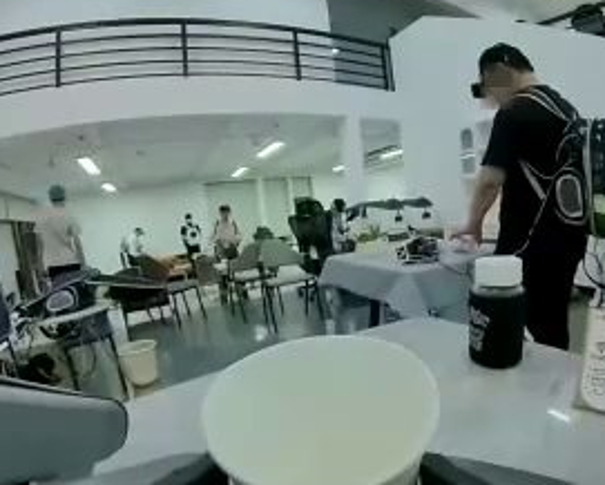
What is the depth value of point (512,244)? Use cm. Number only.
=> 103
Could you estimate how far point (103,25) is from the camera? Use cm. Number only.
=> 345
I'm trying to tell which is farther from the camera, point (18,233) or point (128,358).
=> point (18,233)
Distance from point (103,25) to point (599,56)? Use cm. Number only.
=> 516
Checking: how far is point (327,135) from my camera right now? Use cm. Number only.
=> 517
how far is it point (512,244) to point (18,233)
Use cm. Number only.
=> 624
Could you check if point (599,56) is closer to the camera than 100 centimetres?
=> no
